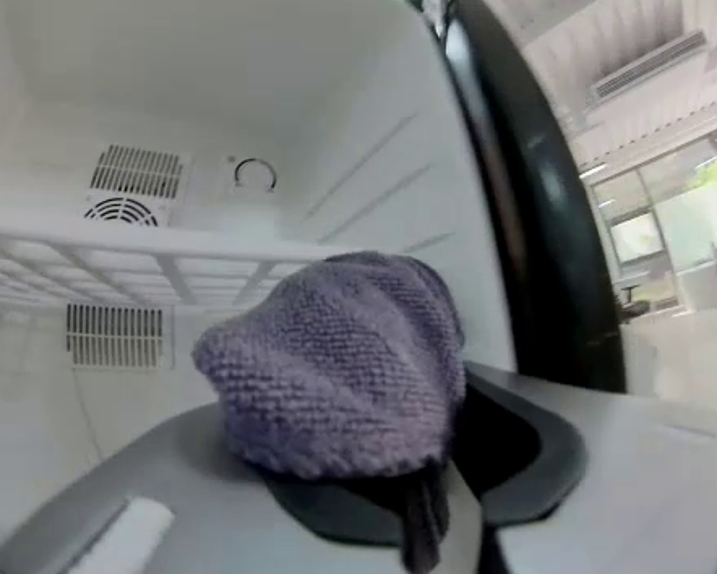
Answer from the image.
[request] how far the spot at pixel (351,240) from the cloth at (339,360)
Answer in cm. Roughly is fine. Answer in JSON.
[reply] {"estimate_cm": 10}
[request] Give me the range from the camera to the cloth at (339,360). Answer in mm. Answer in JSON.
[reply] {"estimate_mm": 73}
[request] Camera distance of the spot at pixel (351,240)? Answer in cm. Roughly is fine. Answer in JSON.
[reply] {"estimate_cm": 16}
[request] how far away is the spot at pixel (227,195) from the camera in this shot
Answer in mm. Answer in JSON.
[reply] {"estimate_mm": 223}
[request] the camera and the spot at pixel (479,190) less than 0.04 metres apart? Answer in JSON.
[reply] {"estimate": false}
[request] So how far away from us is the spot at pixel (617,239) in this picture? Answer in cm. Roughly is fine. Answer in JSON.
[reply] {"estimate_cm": 250}
